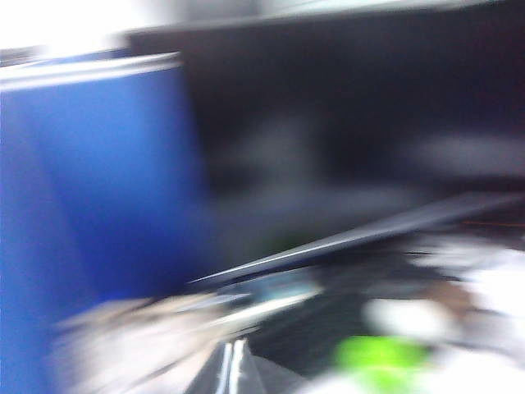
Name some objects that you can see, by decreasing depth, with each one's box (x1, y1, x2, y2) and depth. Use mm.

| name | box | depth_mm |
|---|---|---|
| brown object | [423, 281, 474, 319] | 633 |
| blue binder | [0, 54, 212, 393] | 613 |
| black monitor | [129, 1, 525, 266] | 544 |
| bright green object | [336, 337, 425, 394] | 486 |

